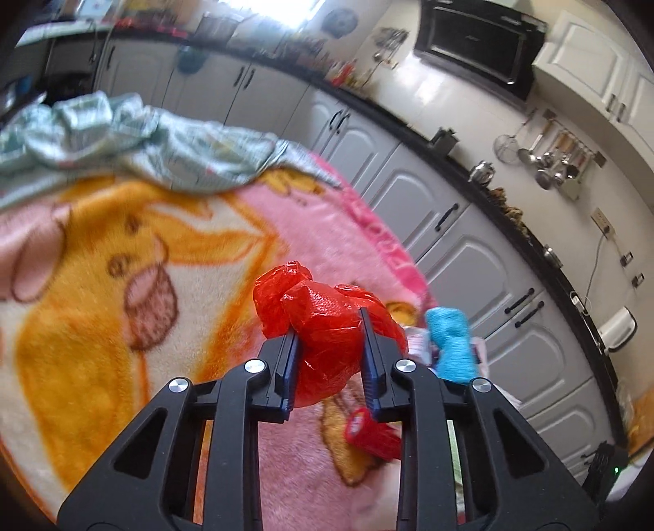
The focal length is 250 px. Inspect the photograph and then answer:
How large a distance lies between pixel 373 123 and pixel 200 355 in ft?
3.818

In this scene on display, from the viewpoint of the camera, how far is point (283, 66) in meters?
1.159

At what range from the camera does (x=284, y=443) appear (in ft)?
0.480

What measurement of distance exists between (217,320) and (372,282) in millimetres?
217

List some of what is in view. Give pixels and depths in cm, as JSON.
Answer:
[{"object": "blanket", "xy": [123, 294], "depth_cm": 15.3}, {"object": "crumpled bag", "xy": [327, 327], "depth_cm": 10.0}]

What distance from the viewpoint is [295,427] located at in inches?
6.29

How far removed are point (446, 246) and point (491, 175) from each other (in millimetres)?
500

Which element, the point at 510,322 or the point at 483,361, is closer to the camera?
the point at 483,361

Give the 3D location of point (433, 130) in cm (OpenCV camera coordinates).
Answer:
(67.6, -82.1, 134.9)

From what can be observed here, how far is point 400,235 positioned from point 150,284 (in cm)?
93.8

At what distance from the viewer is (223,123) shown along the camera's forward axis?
124.9 cm

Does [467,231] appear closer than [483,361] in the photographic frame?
No

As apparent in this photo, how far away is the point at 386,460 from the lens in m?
0.153

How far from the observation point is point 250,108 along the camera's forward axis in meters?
1.272

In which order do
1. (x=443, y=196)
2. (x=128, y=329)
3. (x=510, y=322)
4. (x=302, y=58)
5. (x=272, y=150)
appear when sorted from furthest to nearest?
(x=302, y=58) > (x=443, y=196) > (x=510, y=322) > (x=272, y=150) > (x=128, y=329)

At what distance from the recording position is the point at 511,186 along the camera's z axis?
1.045 m

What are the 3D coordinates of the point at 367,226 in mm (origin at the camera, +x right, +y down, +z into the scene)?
(75, -61, 461)

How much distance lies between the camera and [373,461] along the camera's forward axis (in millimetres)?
162
